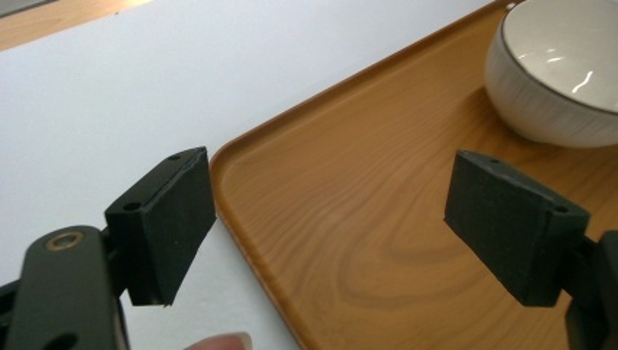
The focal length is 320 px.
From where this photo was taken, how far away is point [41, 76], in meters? 0.277 meters
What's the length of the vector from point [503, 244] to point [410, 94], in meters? 0.203 meters
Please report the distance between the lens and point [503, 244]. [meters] 0.084 meters
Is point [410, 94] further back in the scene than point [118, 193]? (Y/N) Y
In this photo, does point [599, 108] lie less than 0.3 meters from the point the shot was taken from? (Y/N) Y
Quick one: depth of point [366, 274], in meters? 0.191 meters
